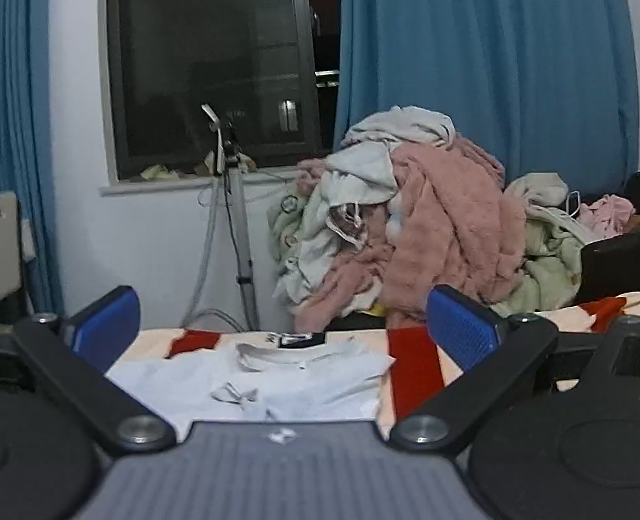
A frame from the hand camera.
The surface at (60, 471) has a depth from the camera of 0.05 meters.
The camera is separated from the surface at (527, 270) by 1.43 meters.
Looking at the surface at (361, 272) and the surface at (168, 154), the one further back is the surface at (168, 154).
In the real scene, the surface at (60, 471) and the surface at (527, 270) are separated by 1.55 meters, point to point.
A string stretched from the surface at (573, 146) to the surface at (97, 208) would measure 2.09 meters.
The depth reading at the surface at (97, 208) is 1.92 meters.
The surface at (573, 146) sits 1.84 meters from the camera.
